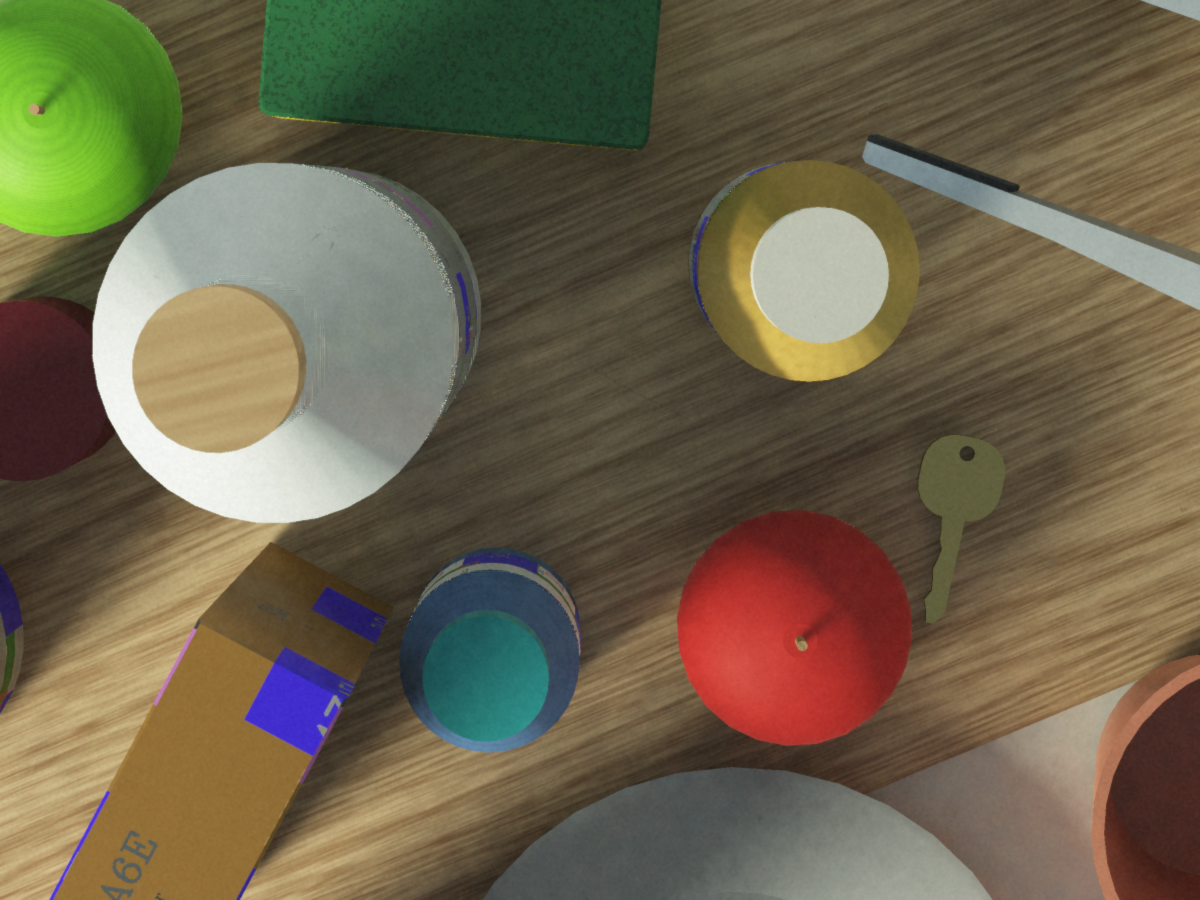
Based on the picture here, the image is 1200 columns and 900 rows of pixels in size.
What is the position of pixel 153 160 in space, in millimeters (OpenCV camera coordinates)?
(-111, -72, 911)

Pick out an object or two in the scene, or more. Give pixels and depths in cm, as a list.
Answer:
- bottle [804, 269]: 80.6 cm

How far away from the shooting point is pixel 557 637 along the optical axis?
88.7 centimetres

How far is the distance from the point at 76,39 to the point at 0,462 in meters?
0.11

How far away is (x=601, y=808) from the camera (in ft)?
3.10

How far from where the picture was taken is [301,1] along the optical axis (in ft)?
2.99

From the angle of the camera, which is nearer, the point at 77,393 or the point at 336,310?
the point at 336,310

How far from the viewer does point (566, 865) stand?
0.95 meters

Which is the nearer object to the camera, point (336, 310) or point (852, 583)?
point (336, 310)

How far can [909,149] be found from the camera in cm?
83.1

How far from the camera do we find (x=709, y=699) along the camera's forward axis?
92.3 centimetres

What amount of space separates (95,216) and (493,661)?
6.10 inches

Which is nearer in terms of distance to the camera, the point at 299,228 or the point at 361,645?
the point at 299,228

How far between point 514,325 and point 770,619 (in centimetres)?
11.0

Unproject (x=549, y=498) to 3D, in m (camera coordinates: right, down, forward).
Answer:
(-0.013, 0.013, 0.958)

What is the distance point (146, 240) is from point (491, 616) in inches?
6.01

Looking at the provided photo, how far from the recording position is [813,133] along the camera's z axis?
3.121 feet

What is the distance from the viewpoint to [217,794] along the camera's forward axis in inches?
31.04
